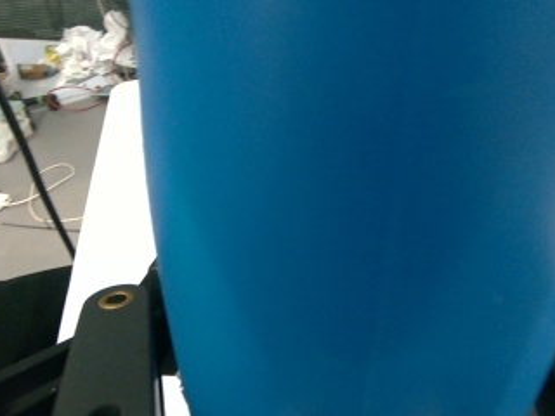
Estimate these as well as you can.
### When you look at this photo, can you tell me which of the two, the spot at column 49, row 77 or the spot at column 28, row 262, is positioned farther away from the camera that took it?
The spot at column 49, row 77

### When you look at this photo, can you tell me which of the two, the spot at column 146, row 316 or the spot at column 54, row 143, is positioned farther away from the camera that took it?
The spot at column 54, row 143

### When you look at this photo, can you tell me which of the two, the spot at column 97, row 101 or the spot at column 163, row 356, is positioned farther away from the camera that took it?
The spot at column 97, row 101

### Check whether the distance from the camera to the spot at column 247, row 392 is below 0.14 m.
Yep

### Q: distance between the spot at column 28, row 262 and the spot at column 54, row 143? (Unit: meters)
0.9 m

